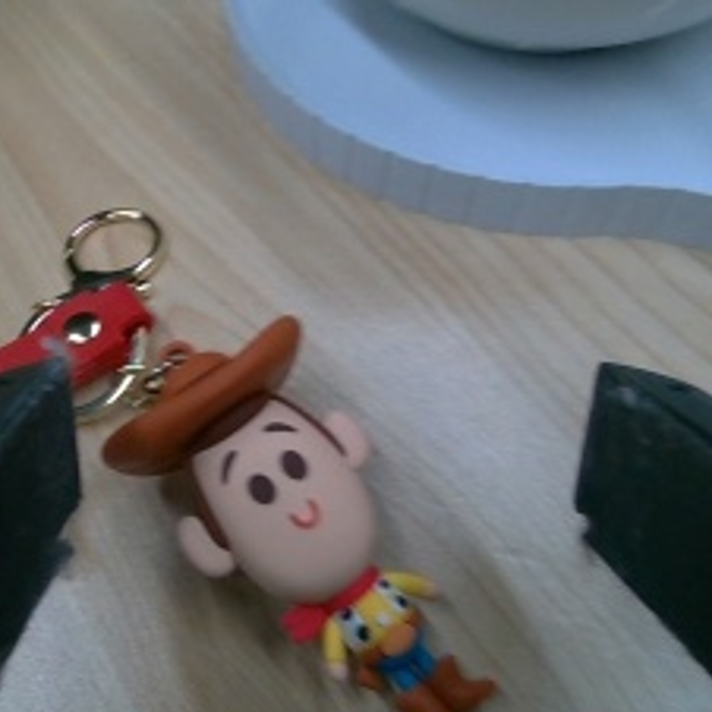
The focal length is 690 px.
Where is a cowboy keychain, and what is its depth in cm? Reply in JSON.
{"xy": [281, 527], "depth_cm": 10.2}
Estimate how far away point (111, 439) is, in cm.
11.0
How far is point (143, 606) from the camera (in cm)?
12.1
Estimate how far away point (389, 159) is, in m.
0.154
